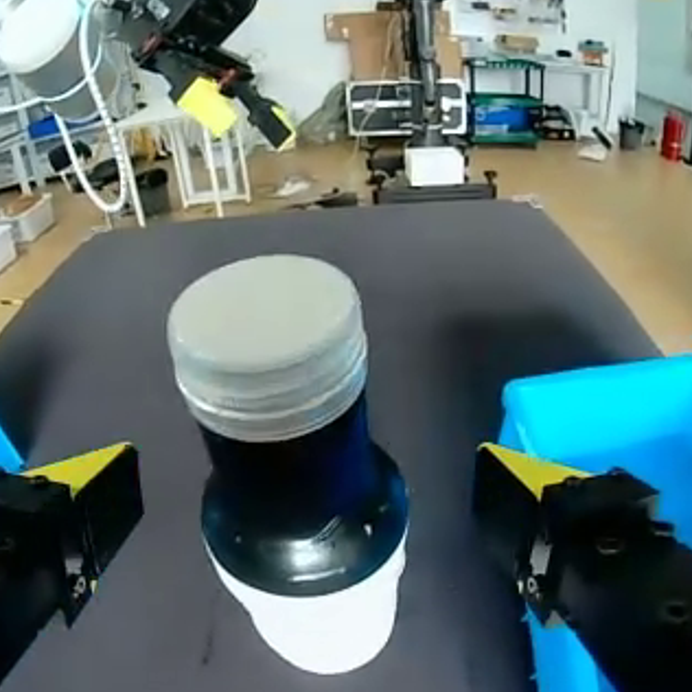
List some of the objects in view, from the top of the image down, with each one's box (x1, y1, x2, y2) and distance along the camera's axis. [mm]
1. cardboard box: [324, 9, 462, 81], 3556 mm
2. blue plastic bin: [473, 105, 530, 131], 3641 mm
3. red fire extinguisher: [661, 109, 685, 162], 3109 mm
4. white plastic bin: [9, 193, 55, 243], 2739 mm
5. black and white bottle: [169, 254, 410, 674], 101 mm

